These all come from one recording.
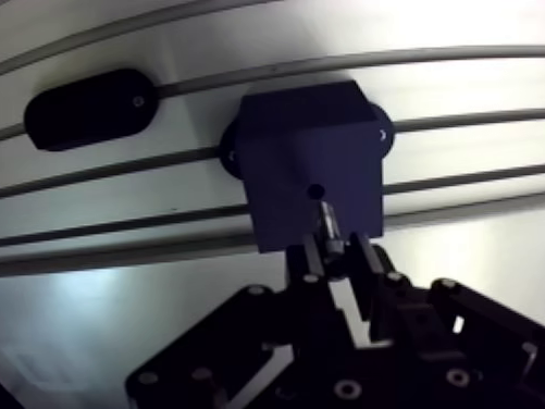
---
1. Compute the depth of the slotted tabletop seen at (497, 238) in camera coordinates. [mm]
Around 321 millimeters
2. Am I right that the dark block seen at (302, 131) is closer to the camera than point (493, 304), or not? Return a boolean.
False
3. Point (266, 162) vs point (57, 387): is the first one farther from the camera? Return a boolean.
False
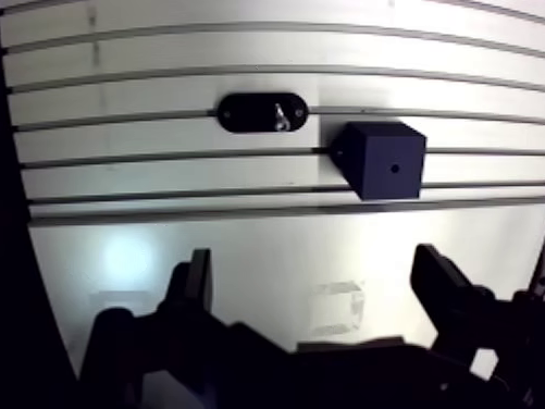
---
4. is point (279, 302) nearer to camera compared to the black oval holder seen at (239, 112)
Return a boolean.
False
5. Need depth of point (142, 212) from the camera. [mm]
Around 509 millimeters
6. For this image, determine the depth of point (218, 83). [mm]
Around 457 millimeters
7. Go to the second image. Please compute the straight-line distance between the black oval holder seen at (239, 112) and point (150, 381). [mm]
Around 454 millimeters
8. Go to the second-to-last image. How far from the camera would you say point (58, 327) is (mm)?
Around 379 millimeters
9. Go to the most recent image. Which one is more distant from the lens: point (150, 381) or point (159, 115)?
Point (150, 381)
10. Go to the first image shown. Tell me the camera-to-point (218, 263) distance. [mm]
Around 331 millimeters
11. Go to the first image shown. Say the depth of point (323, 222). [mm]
Around 191 millimeters
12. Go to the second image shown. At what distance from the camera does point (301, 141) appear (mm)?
Around 497 millimeters
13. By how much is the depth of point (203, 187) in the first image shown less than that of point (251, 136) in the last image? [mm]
184 millimeters
